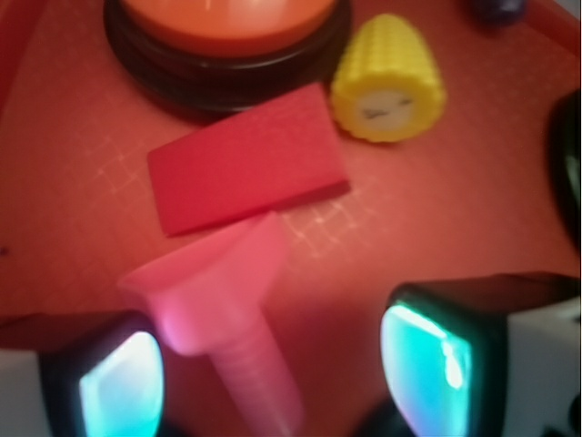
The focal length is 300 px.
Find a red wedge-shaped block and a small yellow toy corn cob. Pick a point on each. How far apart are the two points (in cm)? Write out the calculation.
Red wedge-shaped block: at (245, 168), depth ~ 8.8 cm
Small yellow toy corn cob: at (390, 81), depth ~ 8.1 cm
Offset across the image ~ 4.7 cm
Depth offset = 8.8 - 8.1 = 0.7 cm
Total distance = sqrt(offset across the image**2 + depth offset**2) = sqrt(4.7**2 + 0.7**2) = 4.8 cm
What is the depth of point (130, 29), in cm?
8.0
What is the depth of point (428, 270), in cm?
10.3
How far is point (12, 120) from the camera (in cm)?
9.6
